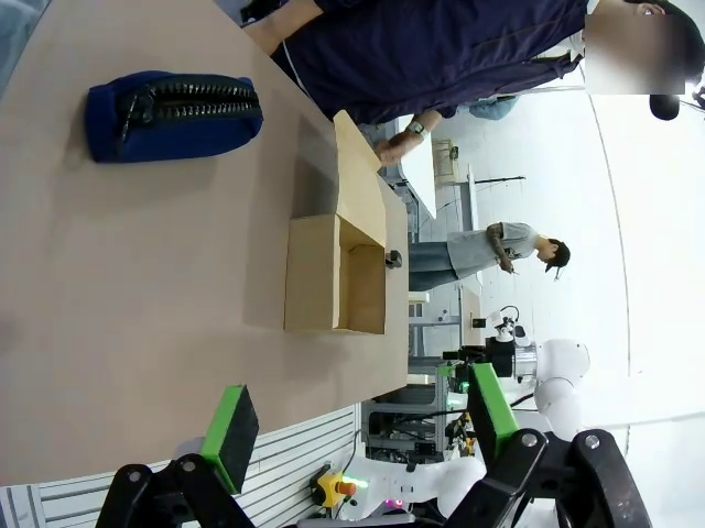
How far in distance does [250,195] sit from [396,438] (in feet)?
8.526

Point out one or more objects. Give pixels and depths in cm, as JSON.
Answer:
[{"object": "box", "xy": [336, 288], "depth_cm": 59.7}, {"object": "pouch", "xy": [177, 113], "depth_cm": 31.1}]

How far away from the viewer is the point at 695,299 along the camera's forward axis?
3090 millimetres

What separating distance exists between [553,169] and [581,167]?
0.332m

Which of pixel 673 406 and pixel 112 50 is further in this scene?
pixel 673 406

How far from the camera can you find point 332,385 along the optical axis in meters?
0.754

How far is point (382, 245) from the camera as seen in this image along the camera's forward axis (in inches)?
31.82

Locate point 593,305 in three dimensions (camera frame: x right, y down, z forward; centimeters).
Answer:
(249.9, 36.6, 363.5)

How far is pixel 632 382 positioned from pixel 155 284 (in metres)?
4.363

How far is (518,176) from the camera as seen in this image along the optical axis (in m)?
4.207

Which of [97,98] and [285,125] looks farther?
[285,125]

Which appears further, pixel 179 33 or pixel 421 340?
pixel 421 340

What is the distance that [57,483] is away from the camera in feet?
1.104

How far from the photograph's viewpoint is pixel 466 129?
4.572 metres

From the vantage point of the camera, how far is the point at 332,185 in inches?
31.55

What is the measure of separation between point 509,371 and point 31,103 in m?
0.928

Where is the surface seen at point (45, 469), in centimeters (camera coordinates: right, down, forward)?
(-26.4, 17.1, 23.7)

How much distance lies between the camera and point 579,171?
12.793 feet
